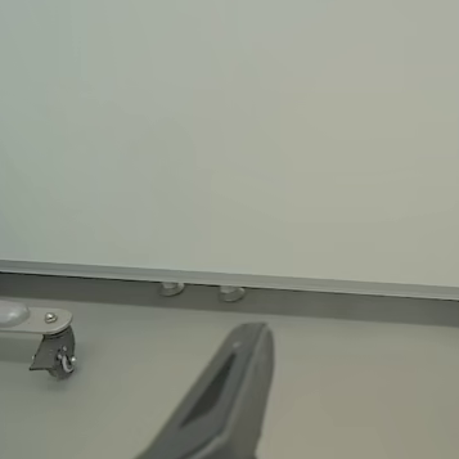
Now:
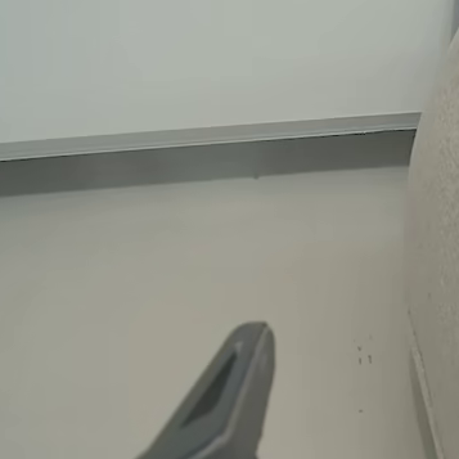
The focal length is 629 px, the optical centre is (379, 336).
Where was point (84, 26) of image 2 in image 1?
[373, 207]
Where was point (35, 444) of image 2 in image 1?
out of view
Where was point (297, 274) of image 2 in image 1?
out of view
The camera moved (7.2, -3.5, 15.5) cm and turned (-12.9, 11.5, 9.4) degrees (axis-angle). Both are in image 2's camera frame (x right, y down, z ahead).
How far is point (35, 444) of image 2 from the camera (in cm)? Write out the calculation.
Same point in image 1: out of view, so can't triangulate
Estimated depth: about 52.9 cm
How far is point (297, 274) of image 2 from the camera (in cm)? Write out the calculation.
Same point in image 1: out of view, so can't triangulate
Estimated depth: about 65.7 cm
